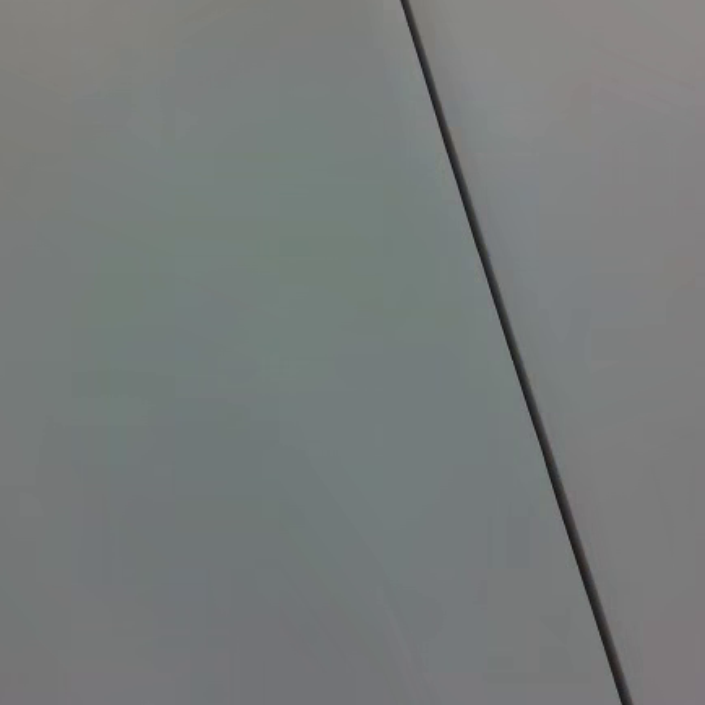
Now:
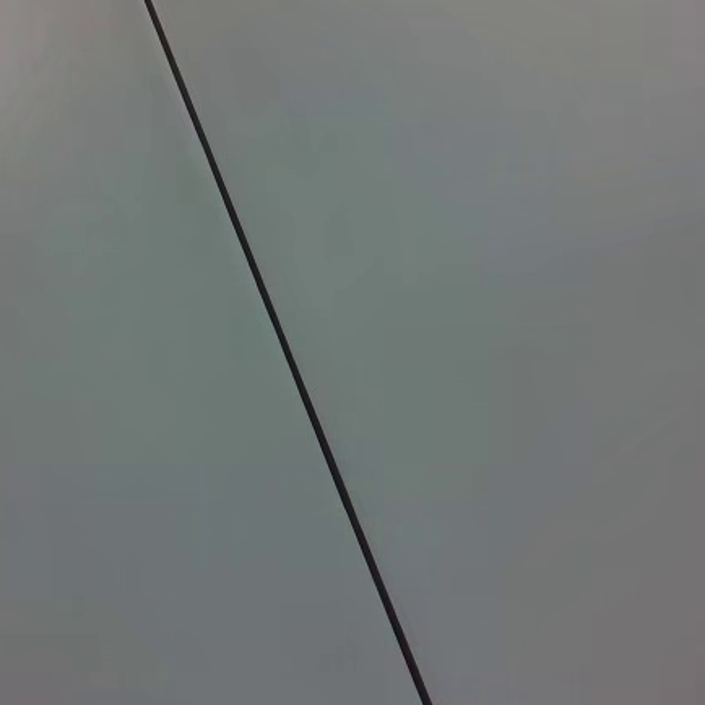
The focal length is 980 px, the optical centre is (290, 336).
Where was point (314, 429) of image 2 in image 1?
[452, 173]
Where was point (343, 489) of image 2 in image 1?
[478, 235]
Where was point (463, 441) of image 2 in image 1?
[613, 202]
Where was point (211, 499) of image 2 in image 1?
[338, 226]
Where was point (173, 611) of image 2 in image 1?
[289, 325]
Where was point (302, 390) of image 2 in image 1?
[445, 133]
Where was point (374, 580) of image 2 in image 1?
[500, 326]
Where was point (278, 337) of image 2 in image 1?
[424, 75]
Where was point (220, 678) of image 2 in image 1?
[333, 393]
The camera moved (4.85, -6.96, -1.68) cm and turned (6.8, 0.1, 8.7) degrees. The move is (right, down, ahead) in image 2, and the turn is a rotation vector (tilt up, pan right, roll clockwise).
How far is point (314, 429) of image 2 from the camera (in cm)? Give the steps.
Match in image 1: (452, 173)
Lens distortion: small
Without the rotation = (452, 173) rotated by (-6.8, -0.1, -8.7) degrees = (431, 268)
Parallax in y = 268 - 429 = -161 px
Pixels from centre = 268 - 336 = -68 px
Depth = (focal length · move down - pixels from centre · move ahead) / parallax = (980 · (-6.96) - (-68) · (-1.68)) / (-161) = (-6820.8 - 114.24) / (-161) = -6935.04 / (-161) = 43.1 cm
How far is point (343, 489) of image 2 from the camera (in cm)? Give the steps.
Match in image 1: (478, 235)
Lens distortion: small
Without the rotation = (478, 235) rotated by (-6.8, -0.1, -8.7) degrees = (466, 324)
Parallax in y = 324 - 489 = -165 px
Pixels from centre = 324 - 336 = -12 px
Depth = (focal length · move down - pixels from centre · move ahead) / parallax = (980 · (-6.96) - (-12) · (-1.68)) / (-165) = (-6820.8 - 20.16) / (-165) = -6840.96 / (-165) = 41.5 cm
